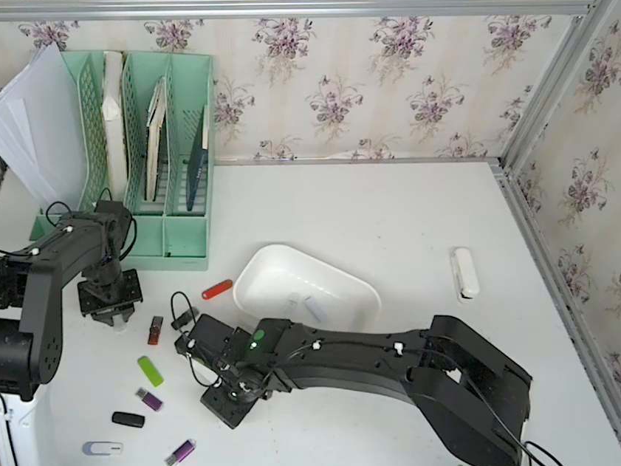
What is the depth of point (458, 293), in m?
1.008
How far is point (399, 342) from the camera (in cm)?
52.2
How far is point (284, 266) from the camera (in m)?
1.009
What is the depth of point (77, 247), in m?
0.674
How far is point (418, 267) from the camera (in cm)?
104.7
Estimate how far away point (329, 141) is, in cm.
124.6
